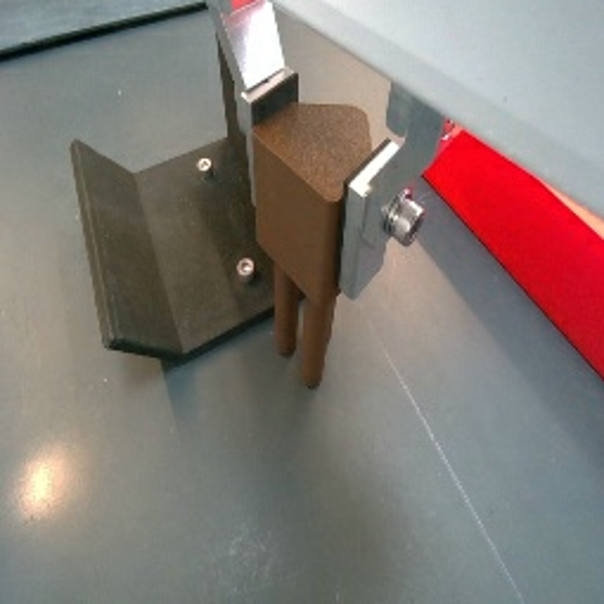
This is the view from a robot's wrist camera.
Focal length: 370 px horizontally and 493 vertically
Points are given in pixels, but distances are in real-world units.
- Tell me the distance between the spot at (x=268, y=197) and the spot at (x=399, y=119).
- 51mm.
- How far is the spot at (x=429, y=377) to the spot at (x=143, y=84)?
- 290mm.
- Quick one: how much further out is the spot at (x=261, y=60) than the spot at (x=399, y=119)?
- 22mm.
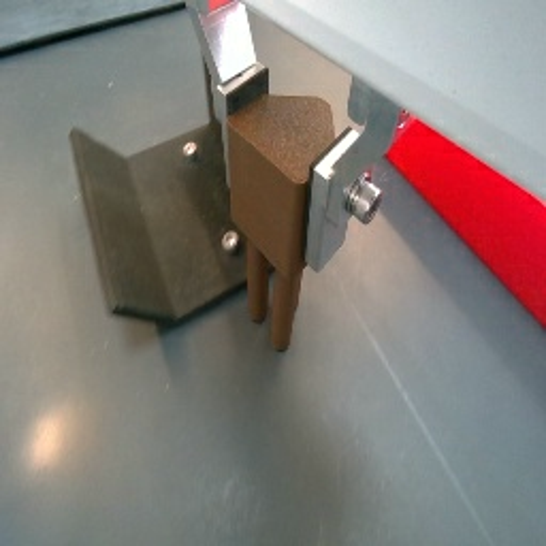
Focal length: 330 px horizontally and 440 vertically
- Tell me the distance between the spot at (x=150, y=101) and the spot at (x=82, y=193).
- 127mm.
- How far is the spot at (x=26, y=163) to the spot at (x=15, y=348)?
- 128mm.
- Quick one: how much further out is the spot at (x=26, y=163) than the spot at (x=387, y=86)?
- 189mm.
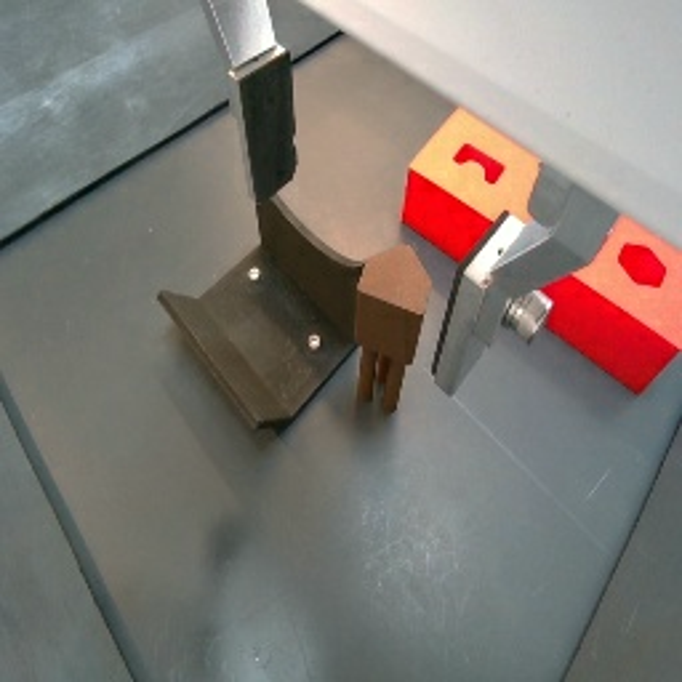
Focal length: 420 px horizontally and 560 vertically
- Tell me the distance between the spot at (x=163, y=523) and the spot at (x=150, y=230).
- 219mm.
- How far is the spot at (x=249, y=379) to the spot at (x=294, y=606)?
- 120mm.
- Quick one: how much further out is the spot at (x=249, y=379) than the spot at (x=294, y=606)?
- 47mm.
